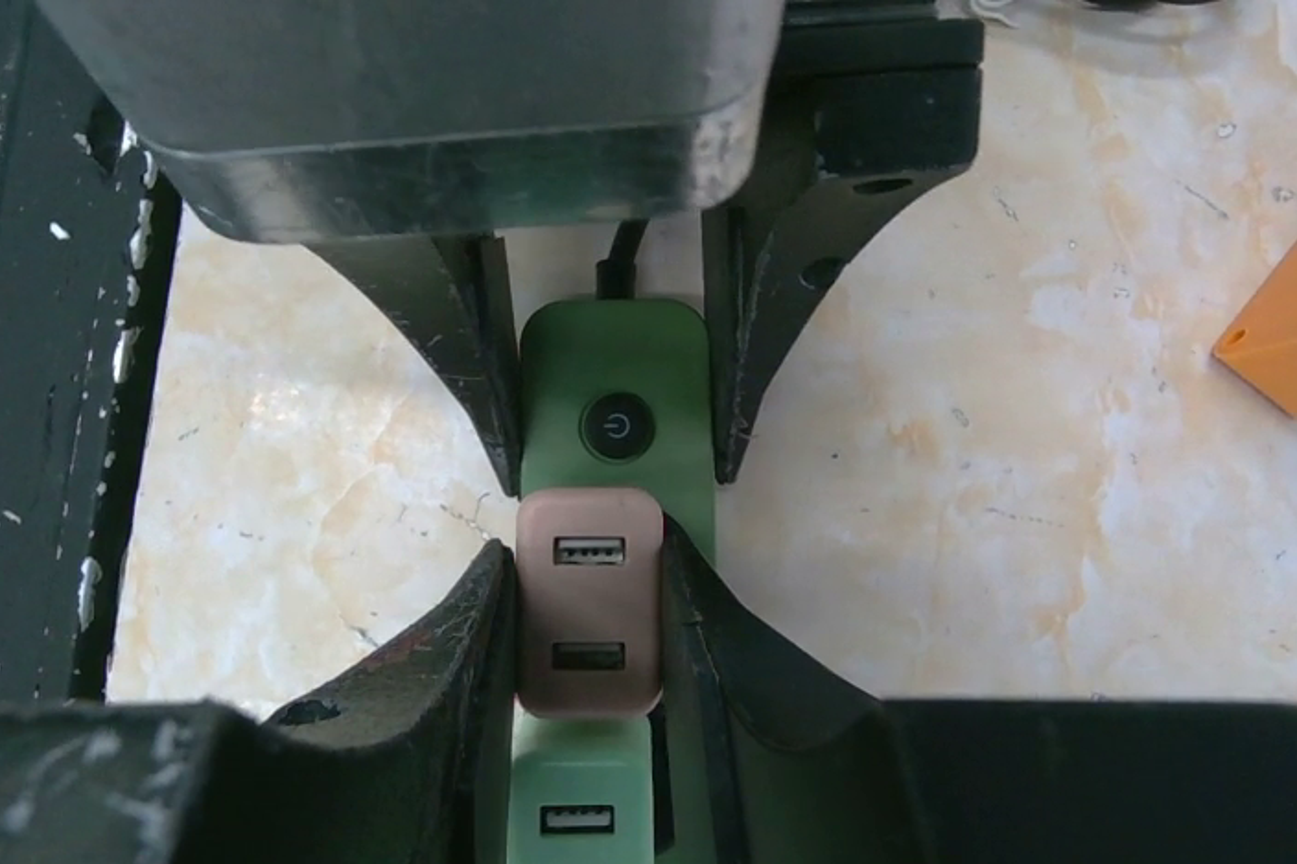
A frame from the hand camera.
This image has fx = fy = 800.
Prompt: Can I get the width of the power button?
Response: It measures about 17 mm.

Prompt: Distance of the power button from the lens?
Response: Around 184 mm.

Prompt: Estimate depth: the dark green power strip located at (603,349).
Response: Roughly 187 mm.

Prompt: The power button located at (619,422) to the dark green power strip located at (603,349), how far?
Response: Just about 18 mm.

